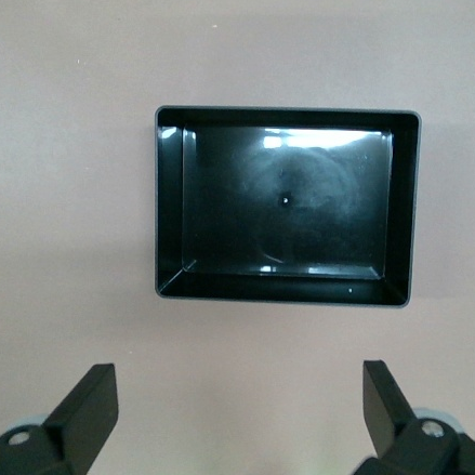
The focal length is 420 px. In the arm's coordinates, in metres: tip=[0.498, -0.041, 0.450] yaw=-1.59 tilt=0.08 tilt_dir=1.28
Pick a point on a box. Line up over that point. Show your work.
Box: pixel (286, 209)
Where the gripper would land: (281, 228)
Gap right in the picture ≈ 0.006 m
Gap up in the picture ≈ 0.028 m
Picture right, in the arm's axes = (cos(yaw), sin(yaw)) = (cos(-1.59), sin(-1.59)) = (-0.019, -1.000)
Picture up, in the arm's axes = (-sin(yaw), cos(yaw)) = (1.000, -0.019)
Move = gap right × picture right + gap up × picture up = 0.006 × (-0.019, -1.000) + 0.028 × (1.000, -0.019) = (0.028, -0.007) m
Goal = tip + move = (0.498, -0.041) + (0.028, -0.007) = (0.526, -0.048) m
Distance to move = √(0.028² + (-0.007)²) = 0.029 m
Already lined up (within 0.02 m)? 0.029 ≥ 0.02, so no
